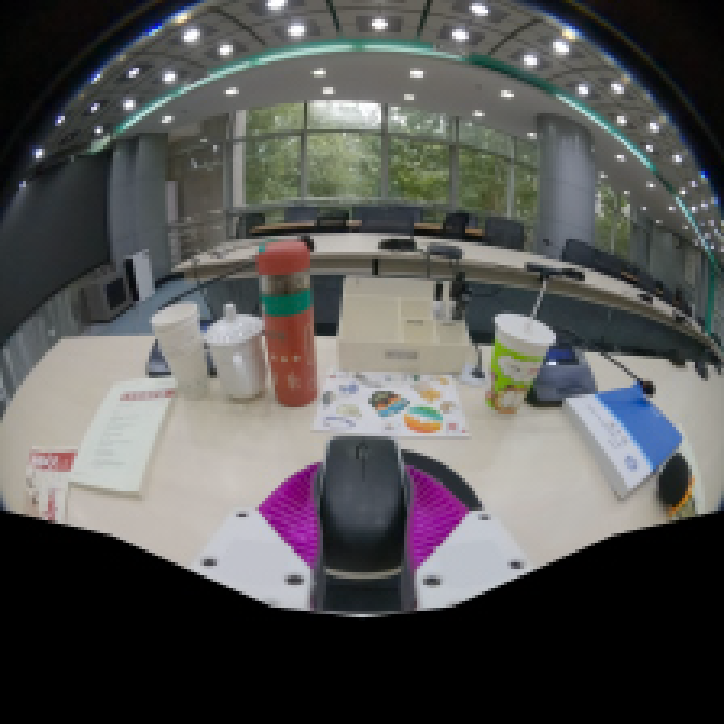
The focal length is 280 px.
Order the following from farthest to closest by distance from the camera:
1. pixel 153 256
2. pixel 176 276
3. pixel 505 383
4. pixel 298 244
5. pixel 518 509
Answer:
pixel 176 276
pixel 153 256
pixel 505 383
pixel 298 244
pixel 518 509

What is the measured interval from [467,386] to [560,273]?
150.0 centimetres

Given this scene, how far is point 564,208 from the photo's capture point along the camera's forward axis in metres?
2.648

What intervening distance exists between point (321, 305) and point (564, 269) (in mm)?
1620

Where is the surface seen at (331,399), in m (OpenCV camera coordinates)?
(-0.046, 0.056, 0.414)

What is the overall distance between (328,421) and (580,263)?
3.688m

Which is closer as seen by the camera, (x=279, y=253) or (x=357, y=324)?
(x=279, y=253)

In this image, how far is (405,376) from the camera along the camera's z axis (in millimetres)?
467

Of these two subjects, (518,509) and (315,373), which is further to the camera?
(315,373)

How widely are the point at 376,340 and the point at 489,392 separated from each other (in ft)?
0.639

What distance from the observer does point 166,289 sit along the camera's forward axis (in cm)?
361.7

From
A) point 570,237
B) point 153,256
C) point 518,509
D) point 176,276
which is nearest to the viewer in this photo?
point 518,509

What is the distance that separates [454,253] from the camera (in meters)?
1.363

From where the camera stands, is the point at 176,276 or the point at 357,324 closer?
the point at 357,324

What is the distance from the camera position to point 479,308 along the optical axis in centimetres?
169.3

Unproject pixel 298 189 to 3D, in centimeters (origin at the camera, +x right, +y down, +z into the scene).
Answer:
(-111.9, -303.0, 423.3)

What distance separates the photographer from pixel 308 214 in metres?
3.701

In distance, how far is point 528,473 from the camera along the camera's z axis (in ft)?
0.951

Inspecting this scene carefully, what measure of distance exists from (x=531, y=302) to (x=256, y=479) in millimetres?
1905

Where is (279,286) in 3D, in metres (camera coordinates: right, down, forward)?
(-0.096, -0.087, 0.310)

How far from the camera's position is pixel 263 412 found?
0.385m

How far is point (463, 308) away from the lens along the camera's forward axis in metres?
0.467

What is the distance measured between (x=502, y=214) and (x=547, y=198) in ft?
5.540
